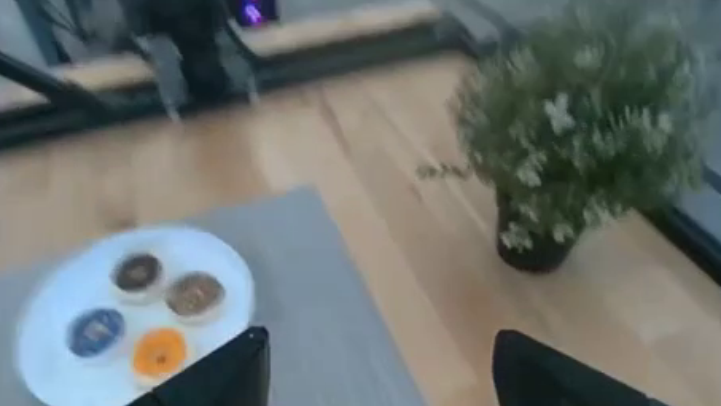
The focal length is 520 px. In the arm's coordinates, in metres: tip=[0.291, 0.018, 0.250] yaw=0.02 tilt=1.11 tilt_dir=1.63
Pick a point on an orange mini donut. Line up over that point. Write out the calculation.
Orange mini donut: at (158, 355)
Spot straight below the gripper: below the picture
Gap right in the picture ≈ -0.171 m
Gap up in the picture ≈ 0.172 m
Picture right, in the arm's axes = (cos(yaw), sin(yaw)) = (cos(0.02), sin(0.02)) = (1.000, 0.020)
Picture up, in the arm's axes = (-sin(yaw), cos(yaw)) = (-0.020, 1.000)
Move = gap right * picture right + gap up * picture up = -0.171 * (1.000, 0.020) + 0.172 * (-0.020, 1.000) = (-0.174, 0.169) m
Target = tip + move = (0.291, 0.018) + (-0.174, 0.169) = (0.117, 0.187) m
Distance to move = sqrt((-0.174)^2 + 0.169^2) = 0.243 m
Lined up to begin with (within 0.02 m)? 0.243 >= 0.02, so no
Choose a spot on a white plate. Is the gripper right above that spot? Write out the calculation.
White plate: at (80, 387)
Spot straight below the gripper: below the picture
Gap right in the picture ≈ -0.236 m
Gap up in the picture ≈ 0.156 m
Picture right, in the arm's axes = (cos(yaw), sin(yaw)) = (cos(0.02), sin(0.02)) = (1.000, 0.020)
Picture up, in the arm's axes = (-sin(yaw), cos(yaw)) = (-0.020, 1.000)
Move = gap right * picture right + gap up * picture up = -0.236 * (1.000, 0.020) + 0.156 * (-0.020, 1.000) = (-0.239, 0.151) m
Target = tip + move = (0.291, 0.018) + (-0.239, 0.151) = (0.052, 0.169) m
Distance to move = sqrt((-0.239)^2 + 0.151^2) = 0.283 m
Lined up (within 0.02 m)? 0.283 >= 0.02, so no
